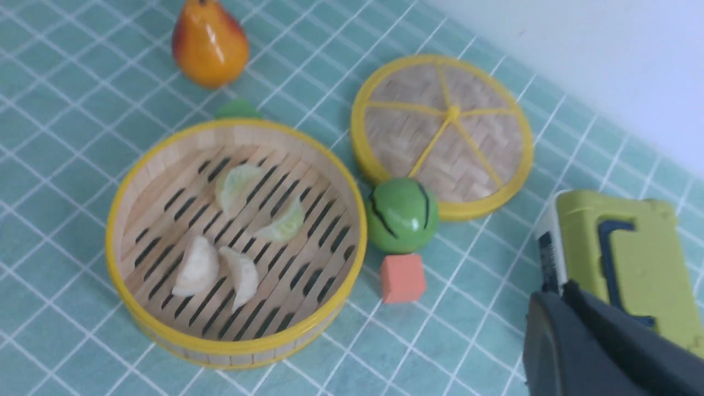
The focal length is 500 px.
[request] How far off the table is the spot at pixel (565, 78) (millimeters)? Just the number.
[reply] 22
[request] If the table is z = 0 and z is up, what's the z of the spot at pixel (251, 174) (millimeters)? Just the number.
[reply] 44
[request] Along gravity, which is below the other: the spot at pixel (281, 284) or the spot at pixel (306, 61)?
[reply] spot at pixel (306, 61)
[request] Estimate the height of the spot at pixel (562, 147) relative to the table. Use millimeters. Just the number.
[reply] 0
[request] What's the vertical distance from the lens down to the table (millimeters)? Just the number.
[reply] 472
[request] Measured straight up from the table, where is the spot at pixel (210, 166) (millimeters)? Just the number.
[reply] 39
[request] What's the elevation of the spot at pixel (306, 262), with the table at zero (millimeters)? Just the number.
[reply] 30
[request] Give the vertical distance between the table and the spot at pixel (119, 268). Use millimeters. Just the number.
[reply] 61
